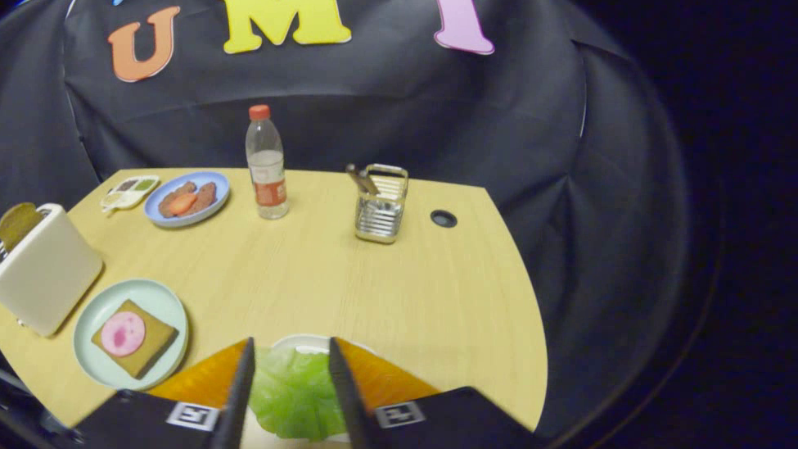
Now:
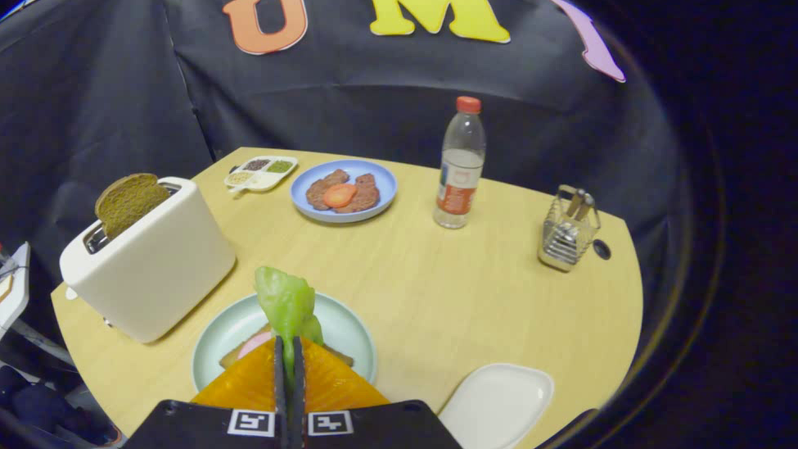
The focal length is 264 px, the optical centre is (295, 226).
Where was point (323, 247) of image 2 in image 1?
[163, 249]
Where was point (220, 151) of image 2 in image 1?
[106, 175]
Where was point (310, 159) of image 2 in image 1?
[169, 175]
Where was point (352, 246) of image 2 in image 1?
[185, 245]
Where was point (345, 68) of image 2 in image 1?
[200, 88]
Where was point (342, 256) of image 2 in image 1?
[176, 254]
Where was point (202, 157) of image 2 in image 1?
[91, 183]
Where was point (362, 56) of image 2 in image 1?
[216, 75]
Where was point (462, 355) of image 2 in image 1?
[272, 327]
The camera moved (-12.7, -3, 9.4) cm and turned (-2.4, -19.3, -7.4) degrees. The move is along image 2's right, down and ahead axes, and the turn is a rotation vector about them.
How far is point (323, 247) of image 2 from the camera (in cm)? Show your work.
Match in image 1: (163, 249)
Lens distortion: too large to triangulate
Depth ≈ 39.9 cm
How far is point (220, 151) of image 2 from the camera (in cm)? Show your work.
Match in image 1: (106, 175)
Lens distortion: too large to triangulate
Depth ≈ 100.5 cm
